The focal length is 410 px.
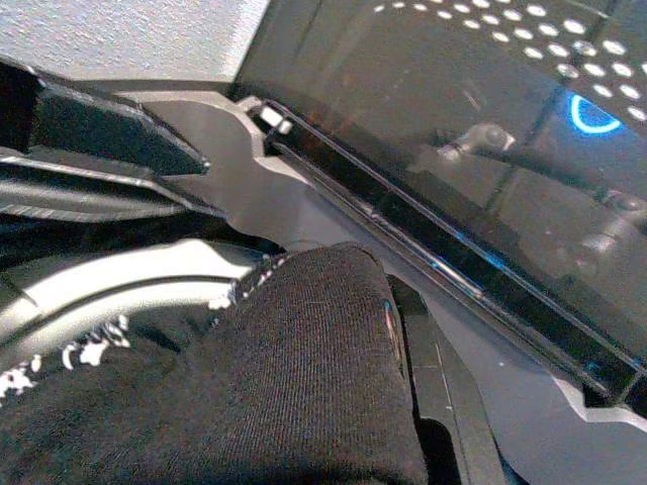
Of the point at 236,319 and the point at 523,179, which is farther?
the point at 523,179

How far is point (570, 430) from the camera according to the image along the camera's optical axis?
0.884 ft

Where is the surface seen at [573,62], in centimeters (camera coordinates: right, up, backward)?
(15.7, 11.0, -25.6)

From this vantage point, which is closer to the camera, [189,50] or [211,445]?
[211,445]

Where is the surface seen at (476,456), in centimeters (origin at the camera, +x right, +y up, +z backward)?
(2.4, -3.4, -6.3)

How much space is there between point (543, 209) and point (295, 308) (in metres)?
0.263

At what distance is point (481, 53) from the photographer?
280 millimetres

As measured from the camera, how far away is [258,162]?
1.106ft

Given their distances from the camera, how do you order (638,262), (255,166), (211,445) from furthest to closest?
(255,166) > (638,262) > (211,445)

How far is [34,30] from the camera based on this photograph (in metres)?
0.344

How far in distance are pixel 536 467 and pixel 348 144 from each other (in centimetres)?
28.1

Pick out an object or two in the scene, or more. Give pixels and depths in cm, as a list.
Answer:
- black printed knit garment (293, 394): 6.5 cm

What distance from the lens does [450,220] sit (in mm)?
316

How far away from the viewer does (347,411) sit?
2.46 inches

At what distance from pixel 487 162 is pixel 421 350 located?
251 mm

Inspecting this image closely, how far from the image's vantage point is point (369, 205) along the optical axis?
12.93 inches

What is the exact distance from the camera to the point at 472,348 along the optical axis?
0.298 meters
